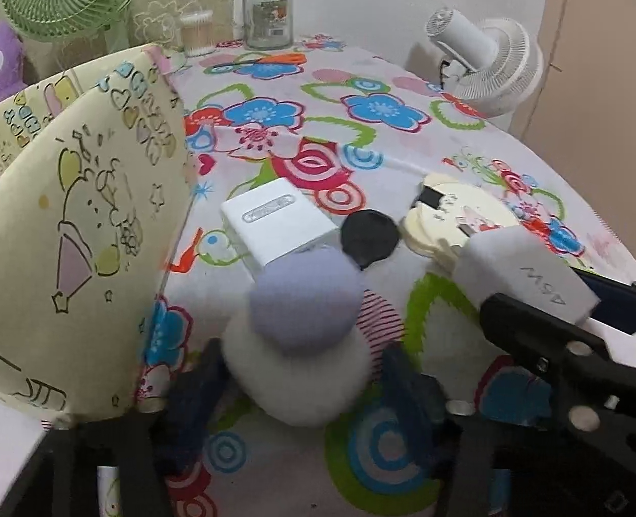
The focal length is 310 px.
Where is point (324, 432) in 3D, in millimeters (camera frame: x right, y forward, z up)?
(3, 104, -65)

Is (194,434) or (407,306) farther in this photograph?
(407,306)

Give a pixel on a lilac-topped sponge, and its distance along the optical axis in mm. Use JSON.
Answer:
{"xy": [304, 310], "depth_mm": 95}

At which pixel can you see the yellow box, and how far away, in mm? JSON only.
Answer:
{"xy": [60, 224], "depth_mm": 62}

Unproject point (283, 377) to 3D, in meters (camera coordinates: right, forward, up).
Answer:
(-0.011, 0.094, -0.038)

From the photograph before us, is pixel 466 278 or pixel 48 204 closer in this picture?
pixel 48 204

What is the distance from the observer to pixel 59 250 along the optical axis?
2.44 inches

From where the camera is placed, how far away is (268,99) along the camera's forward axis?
270 mm

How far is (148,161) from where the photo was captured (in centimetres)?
11.2

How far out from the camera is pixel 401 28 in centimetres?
58.8

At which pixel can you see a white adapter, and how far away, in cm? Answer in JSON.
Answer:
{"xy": [278, 224], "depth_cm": 13.4}

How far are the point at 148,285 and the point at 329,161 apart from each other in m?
0.139

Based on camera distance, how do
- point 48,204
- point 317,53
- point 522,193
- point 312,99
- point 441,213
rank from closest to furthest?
point 48,204
point 441,213
point 522,193
point 312,99
point 317,53

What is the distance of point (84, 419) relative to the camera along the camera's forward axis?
0.218 ft

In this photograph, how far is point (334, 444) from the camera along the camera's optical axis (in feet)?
0.331

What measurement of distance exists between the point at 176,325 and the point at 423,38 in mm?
854

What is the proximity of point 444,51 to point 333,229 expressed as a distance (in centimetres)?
67.8

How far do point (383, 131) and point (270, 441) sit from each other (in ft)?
0.747

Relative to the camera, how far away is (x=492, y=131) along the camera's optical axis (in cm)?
26.3

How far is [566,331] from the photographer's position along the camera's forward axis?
6.9 cm
